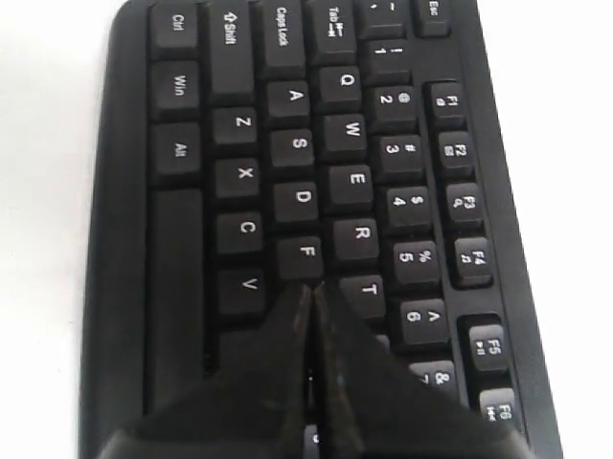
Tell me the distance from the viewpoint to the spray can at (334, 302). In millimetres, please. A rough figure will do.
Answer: spray can not visible
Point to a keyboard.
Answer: (296, 143)
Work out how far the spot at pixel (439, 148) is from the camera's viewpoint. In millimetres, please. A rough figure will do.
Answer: 167
